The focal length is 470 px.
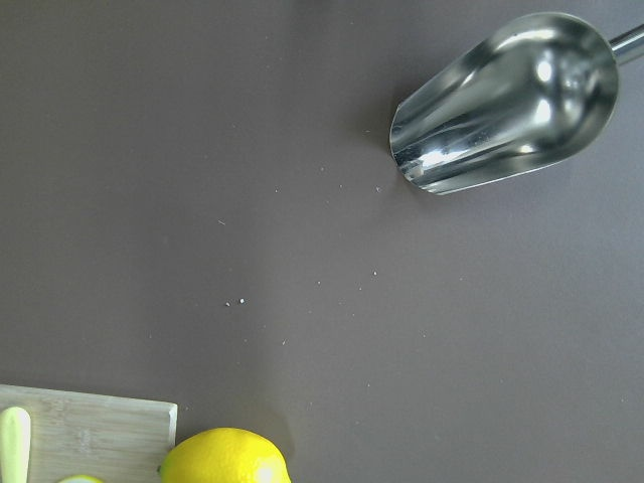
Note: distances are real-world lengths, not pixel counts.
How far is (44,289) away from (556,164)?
1.303ft

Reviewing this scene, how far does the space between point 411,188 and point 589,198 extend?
13.6 cm

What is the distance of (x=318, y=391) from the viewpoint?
1.181ft

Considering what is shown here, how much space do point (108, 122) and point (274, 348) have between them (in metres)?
0.209

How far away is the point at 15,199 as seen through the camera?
34.5cm

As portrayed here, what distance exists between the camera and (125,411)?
352 mm

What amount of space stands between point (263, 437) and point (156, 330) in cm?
11.7

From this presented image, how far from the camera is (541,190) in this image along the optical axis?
13.82 inches

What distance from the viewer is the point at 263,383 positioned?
35.9 centimetres

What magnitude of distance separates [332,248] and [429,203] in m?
0.080

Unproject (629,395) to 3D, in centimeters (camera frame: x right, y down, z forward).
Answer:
(24.0, 12.3, 36.4)

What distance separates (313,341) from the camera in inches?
14.05

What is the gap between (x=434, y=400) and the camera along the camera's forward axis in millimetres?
362

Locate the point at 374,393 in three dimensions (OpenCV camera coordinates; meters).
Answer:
(0.040, 0.119, 0.361)

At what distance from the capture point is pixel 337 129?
34.5 cm

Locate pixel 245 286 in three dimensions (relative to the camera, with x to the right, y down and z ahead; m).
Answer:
(-0.059, 0.035, 0.353)

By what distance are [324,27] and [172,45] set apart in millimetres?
111

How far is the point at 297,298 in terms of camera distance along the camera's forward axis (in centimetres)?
35.4
